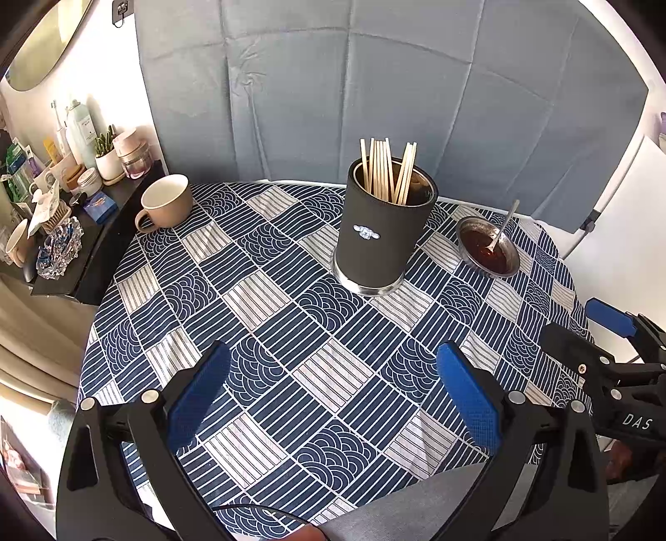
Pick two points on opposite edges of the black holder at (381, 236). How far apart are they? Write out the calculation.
Real span ≈ 9.7 cm
Edge pixels: (341, 221), (419, 236)
Span in pixels = √((419 − 341)² + (236 − 221)²) = 79 px
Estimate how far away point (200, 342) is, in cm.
29.8
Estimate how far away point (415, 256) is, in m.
0.415
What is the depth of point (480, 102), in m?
0.323
